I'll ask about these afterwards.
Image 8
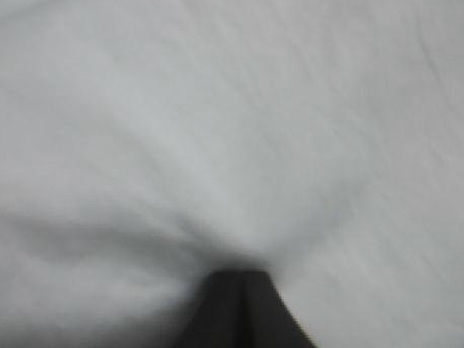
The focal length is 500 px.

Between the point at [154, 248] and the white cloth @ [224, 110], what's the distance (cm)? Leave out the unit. 3.6
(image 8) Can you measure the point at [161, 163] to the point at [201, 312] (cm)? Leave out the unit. 3.3
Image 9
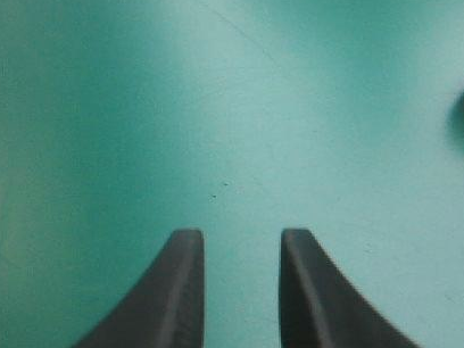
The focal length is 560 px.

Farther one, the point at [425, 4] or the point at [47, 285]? point at [425, 4]
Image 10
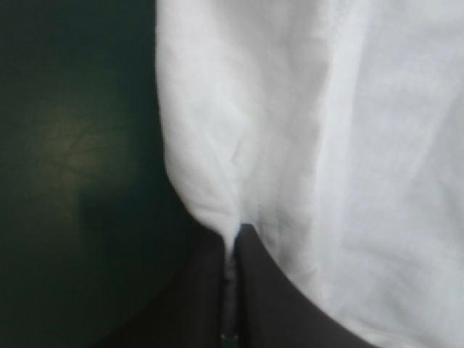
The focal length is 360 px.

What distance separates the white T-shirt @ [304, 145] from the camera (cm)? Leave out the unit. 12.4
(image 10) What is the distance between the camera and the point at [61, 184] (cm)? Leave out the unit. 11.6
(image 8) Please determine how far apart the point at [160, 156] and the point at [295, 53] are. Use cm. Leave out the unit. 4.8
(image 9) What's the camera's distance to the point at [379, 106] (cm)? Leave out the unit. 47.3
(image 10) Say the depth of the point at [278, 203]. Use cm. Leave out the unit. 12.4
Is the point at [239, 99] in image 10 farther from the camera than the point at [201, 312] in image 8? Yes.
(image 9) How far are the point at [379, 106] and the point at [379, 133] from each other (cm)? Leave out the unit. 2.9
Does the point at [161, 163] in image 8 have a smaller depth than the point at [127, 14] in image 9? Yes.
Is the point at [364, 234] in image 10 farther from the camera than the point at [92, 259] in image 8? Yes.
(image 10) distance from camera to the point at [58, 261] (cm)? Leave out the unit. 12.3
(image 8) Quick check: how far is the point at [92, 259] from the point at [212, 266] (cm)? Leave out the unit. 2.7
